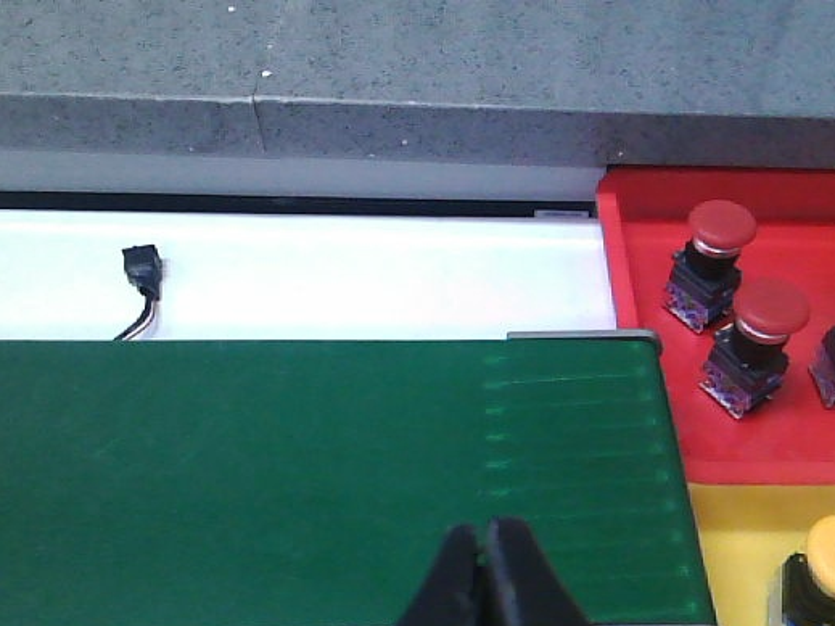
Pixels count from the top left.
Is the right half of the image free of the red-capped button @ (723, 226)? no
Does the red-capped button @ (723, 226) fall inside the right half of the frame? yes
